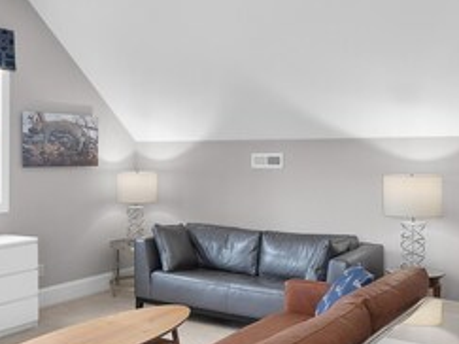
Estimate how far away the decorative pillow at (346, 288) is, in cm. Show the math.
Endpoints: (315, 312), (373, 274)
Real size ≈ 37.2 cm
Size in pixels = √((373 − 315)² + (312 − 274)²) = 69 px
Focal length ≈ 590 px
Depth = focal length × real size ÷ size in pixels = 590 × 37.2 ÷ 69 = 318.1 cm
